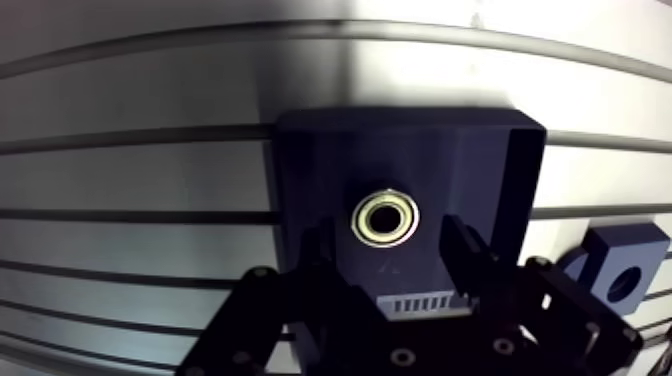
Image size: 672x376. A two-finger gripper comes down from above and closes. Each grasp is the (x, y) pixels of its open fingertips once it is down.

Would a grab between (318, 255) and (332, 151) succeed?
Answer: No

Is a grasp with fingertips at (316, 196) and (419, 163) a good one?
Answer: No

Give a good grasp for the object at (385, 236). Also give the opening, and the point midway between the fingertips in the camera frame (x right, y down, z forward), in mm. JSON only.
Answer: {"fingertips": [[329, 229], [427, 199]], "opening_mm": 54, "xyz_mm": [29, 12, 198]}

